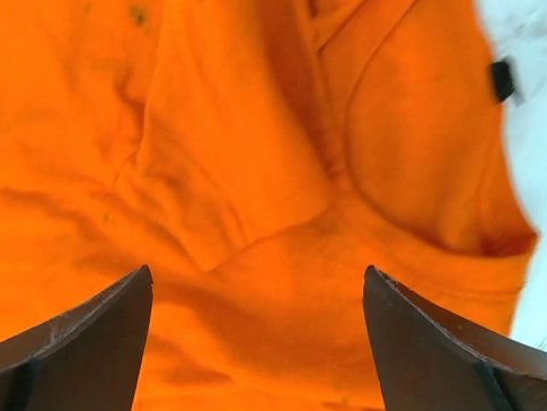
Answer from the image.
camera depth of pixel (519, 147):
21.6 cm.
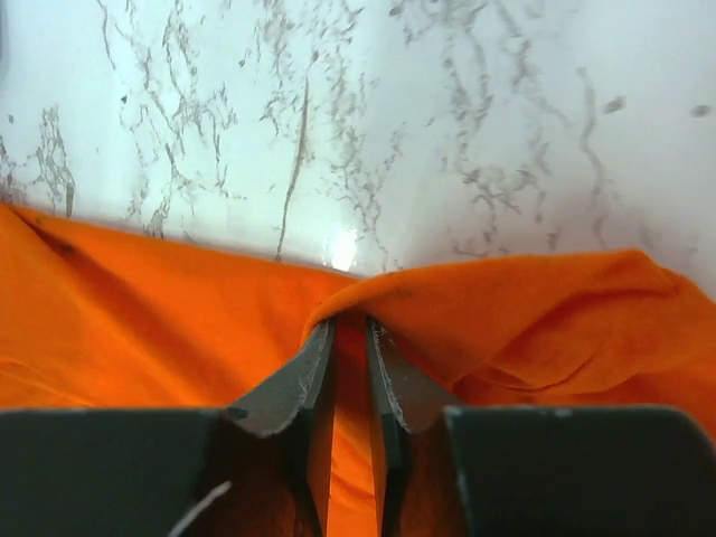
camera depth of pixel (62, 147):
24.2 cm.
